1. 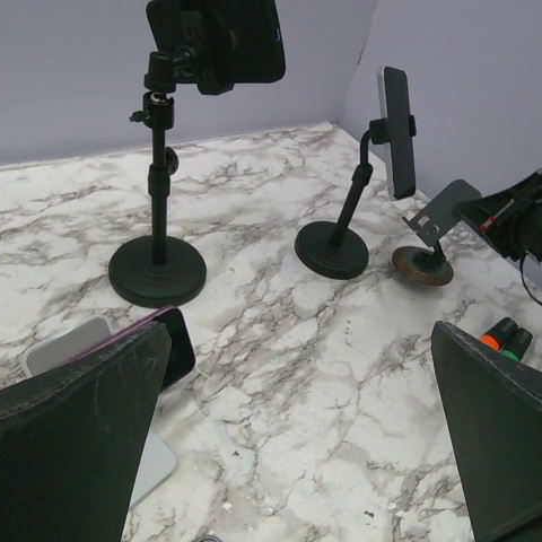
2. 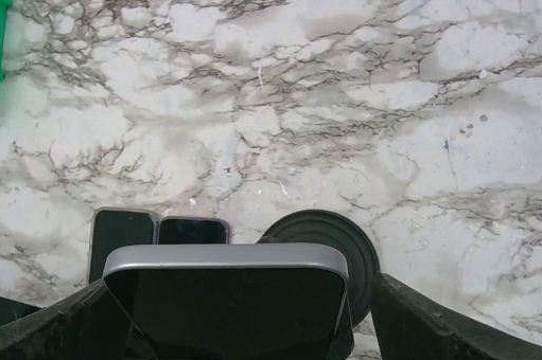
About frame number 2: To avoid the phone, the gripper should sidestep right.
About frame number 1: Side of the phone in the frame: right.
